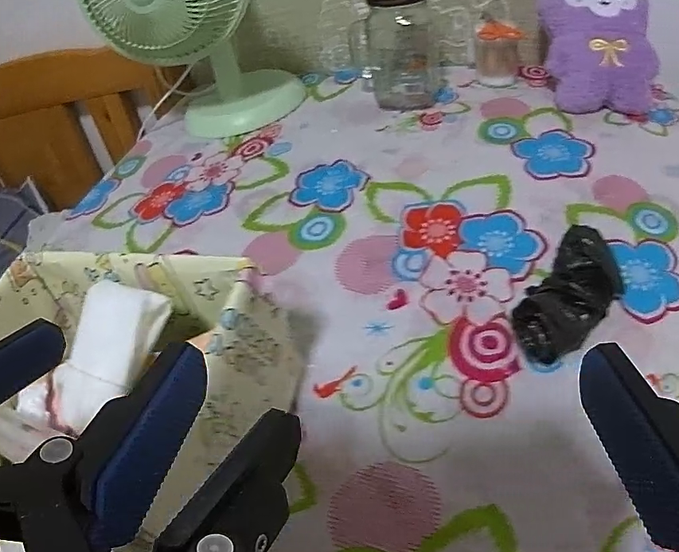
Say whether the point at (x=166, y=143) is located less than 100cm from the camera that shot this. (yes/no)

Yes

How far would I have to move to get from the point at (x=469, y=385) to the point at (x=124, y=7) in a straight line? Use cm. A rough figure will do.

Around 49cm

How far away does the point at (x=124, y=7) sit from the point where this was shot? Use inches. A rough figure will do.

Around 17in

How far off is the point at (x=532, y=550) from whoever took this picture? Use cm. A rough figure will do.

Around 21cm

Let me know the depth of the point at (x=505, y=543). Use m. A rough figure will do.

Around 0.21m

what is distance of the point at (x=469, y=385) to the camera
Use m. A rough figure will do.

Around 0.29m

